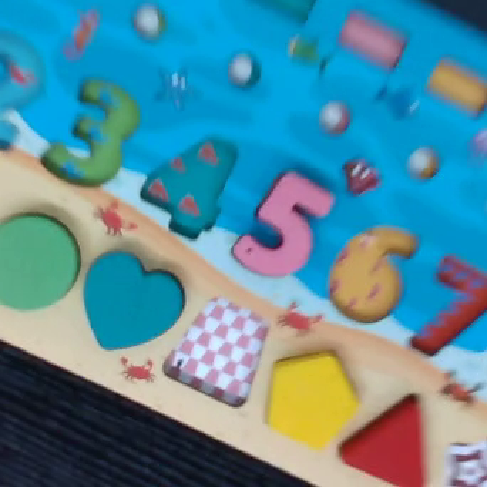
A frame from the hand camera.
If the cut-out at pixel (313,400) were shoved straight toward the teal heart at pixel (133,305), which way would it slide in the camera's view, left or right?
Answer: Left.
If a laser dot intended for the cut-out at pixel (313,400) fell on the teal heart at pixel (133,305), would the dot be off to the left or right of where it should be?
Answer: Left.
If you counted objects on each side of the photo's vertical midline, which side's count, right or left, would leave out the board at pixel (158,144)?
Answer: Right.
Picture a shutter sliding up over the image from the bottom. Which gets covered first: the teal heart at pixel (133,305) or the cut-out at pixel (313,400)?
Answer: The cut-out.
